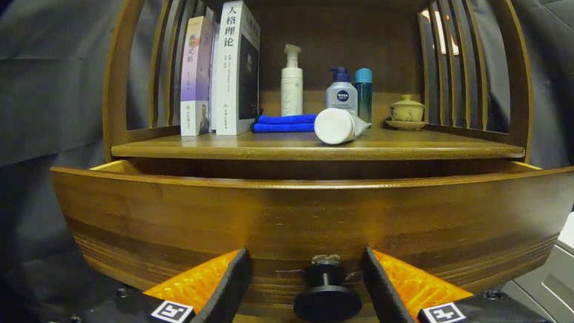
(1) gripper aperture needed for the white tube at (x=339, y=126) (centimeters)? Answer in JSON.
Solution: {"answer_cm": 4.3}
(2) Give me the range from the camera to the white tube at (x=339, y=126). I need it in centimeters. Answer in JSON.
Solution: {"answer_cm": 22.3}
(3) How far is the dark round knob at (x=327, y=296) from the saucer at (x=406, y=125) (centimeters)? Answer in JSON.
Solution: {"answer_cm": 42.7}
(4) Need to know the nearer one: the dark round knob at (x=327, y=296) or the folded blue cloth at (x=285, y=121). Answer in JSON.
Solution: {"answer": "dark round knob"}
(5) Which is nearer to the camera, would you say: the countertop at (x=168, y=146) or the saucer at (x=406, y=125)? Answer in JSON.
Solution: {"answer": "countertop"}
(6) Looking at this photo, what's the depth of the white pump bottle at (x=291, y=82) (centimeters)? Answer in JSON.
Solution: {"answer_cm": 43.9}
